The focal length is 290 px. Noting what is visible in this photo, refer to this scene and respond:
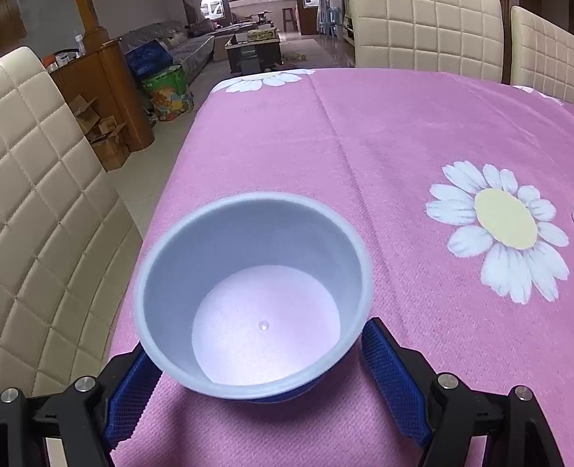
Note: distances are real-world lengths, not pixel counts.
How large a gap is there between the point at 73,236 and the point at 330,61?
3473 mm

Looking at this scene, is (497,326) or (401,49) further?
(401,49)

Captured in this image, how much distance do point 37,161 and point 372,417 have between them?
43.4 cm

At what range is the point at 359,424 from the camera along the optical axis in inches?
4.07

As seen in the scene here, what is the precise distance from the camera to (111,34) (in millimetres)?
2534

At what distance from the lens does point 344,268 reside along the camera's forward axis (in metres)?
0.120

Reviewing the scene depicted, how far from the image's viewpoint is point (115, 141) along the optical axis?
1.753 m

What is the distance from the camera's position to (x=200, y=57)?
3.114 meters

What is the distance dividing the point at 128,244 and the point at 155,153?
5.517 ft

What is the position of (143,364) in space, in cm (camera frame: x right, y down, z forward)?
(-4.8, 4.4, 8.2)

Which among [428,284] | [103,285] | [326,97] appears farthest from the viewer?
[103,285]

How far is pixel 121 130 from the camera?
1.817 metres

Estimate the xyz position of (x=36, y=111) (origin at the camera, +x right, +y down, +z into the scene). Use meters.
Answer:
(-0.331, -0.171, 0.259)

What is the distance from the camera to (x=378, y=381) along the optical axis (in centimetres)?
9.3

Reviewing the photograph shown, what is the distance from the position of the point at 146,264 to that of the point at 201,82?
11.180ft

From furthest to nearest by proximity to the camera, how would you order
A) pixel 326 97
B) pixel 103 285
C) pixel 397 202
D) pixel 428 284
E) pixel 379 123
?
pixel 103 285
pixel 326 97
pixel 379 123
pixel 397 202
pixel 428 284

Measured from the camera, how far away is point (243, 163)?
243 millimetres

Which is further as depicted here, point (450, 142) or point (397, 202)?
point (450, 142)

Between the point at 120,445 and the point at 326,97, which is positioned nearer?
the point at 120,445

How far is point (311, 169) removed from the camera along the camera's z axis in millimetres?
226

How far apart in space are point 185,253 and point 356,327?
77 mm

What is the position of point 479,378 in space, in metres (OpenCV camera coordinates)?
(0.095, 0.068, 0.107)

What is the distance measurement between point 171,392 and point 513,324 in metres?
0.184
